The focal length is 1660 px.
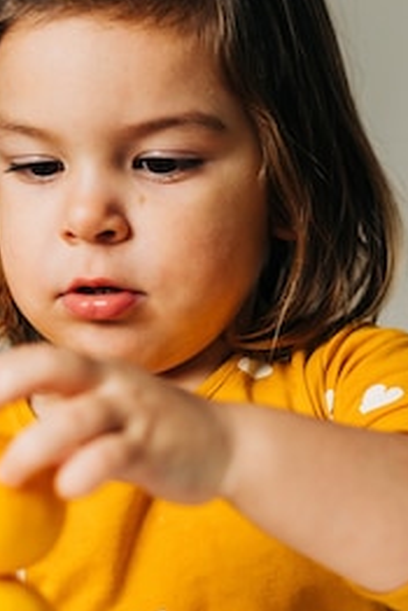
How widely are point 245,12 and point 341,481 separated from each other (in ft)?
1.46

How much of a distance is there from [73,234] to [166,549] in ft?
0.67

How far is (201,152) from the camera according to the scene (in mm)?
1014

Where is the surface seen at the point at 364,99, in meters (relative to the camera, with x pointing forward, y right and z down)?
(2.80, 0.27, -0.35)

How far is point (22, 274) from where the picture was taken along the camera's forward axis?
1.03m

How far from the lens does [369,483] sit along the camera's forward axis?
704 mm

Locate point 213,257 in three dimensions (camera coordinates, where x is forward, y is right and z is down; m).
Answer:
(1.02, 0.01, -0.03)

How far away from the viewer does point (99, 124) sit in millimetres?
973

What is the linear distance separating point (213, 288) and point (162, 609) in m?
0.20

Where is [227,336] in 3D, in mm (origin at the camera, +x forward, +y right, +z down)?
(1122, 16, 21)

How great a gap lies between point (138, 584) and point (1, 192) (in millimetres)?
258

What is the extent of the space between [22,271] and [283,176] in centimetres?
18

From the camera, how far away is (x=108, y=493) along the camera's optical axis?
104cm

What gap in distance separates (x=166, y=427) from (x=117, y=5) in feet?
1.42

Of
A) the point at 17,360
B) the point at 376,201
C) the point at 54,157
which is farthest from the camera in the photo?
the point at 376,201

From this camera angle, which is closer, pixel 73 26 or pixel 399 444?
pixel 399 444

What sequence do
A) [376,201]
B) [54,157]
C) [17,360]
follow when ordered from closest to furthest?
[17,360] < [54,157] < [376,201]

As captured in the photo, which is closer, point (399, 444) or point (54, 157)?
point (399, 444)

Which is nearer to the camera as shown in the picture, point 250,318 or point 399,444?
point 399,444

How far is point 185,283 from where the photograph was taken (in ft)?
3.33

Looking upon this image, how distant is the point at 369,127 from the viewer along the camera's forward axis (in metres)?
2.83

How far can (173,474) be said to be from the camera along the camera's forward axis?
2.16ft

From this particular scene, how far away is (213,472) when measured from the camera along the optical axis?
0.67 metres
